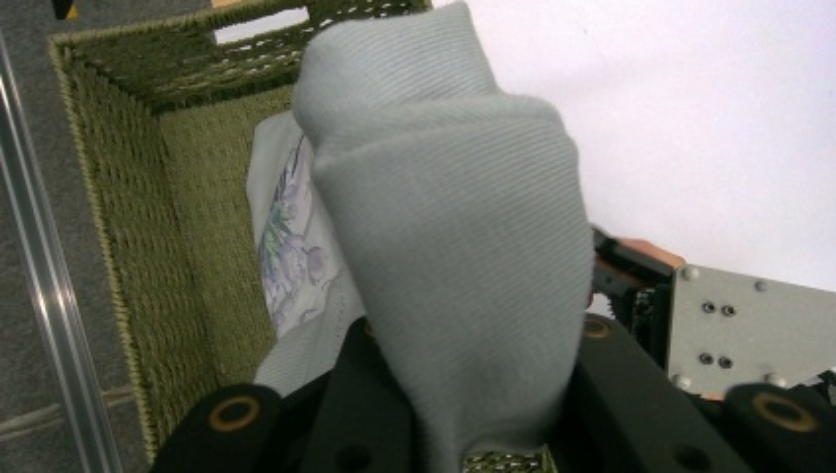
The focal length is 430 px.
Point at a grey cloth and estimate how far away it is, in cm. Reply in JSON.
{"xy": [444, 168], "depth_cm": 6.1}
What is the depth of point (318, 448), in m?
0.055
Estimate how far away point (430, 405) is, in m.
0.065
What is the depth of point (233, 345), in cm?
39.3
